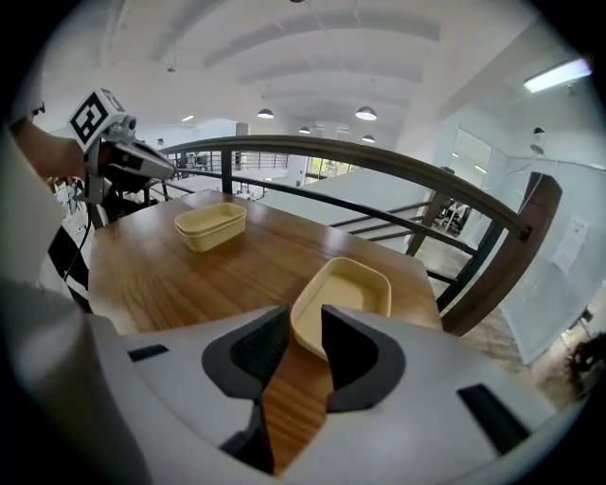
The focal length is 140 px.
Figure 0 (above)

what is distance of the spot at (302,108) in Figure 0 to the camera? 473.8 centimetres.
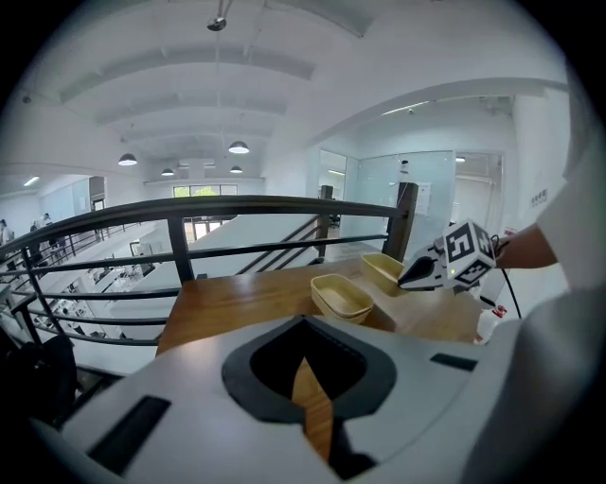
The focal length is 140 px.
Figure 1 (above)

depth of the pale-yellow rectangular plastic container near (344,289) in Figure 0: 25.0 centimetres.
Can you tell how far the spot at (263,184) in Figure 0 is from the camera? 70.6 centimetres.
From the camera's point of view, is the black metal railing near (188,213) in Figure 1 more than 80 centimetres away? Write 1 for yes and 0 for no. 0
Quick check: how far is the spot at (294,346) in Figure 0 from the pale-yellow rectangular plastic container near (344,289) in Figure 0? 13.5 centimetres.
